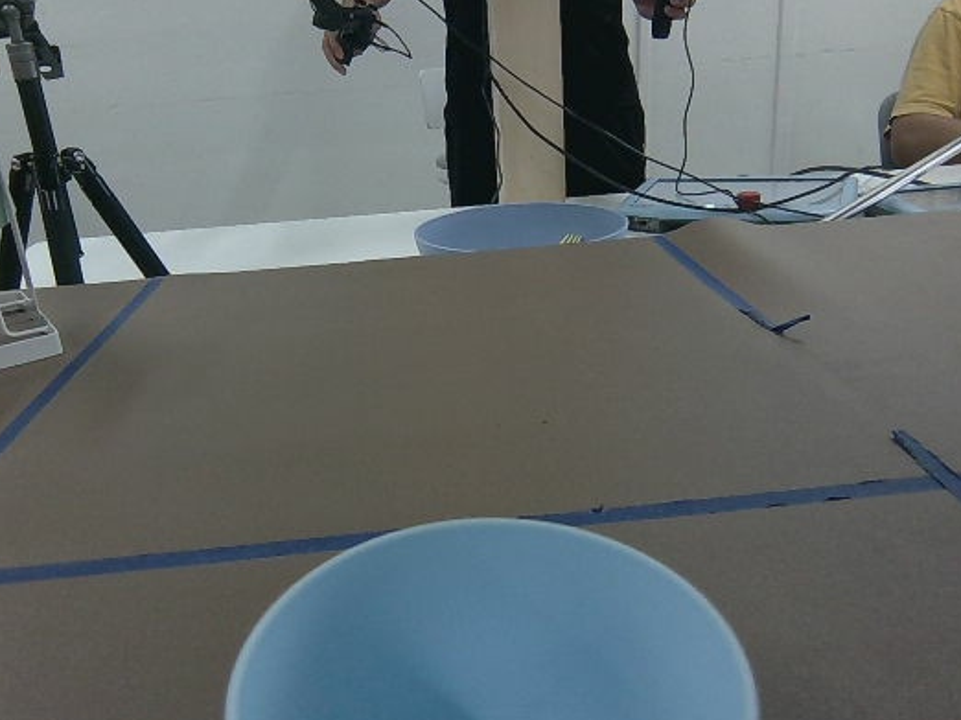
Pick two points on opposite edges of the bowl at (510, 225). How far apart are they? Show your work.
Real span ~ 19.9 cm
Edge pixels: (414, 234), (625, 216)
Apparent span = sqrt((625 - 414)**2 + (234 - 216)**2) = 212 px
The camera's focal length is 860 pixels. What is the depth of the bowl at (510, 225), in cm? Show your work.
Depth = focal length * real span / apparent span = 860 * 19.9 / 212 = 80.7 cm
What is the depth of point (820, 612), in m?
0.262
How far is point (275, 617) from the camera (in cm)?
17.6
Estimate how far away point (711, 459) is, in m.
0.354
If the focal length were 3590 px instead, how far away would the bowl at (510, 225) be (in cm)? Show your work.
Depth = focal length * real span / apparent span = 3590 * 19.9 / 212 = 337.0 cm
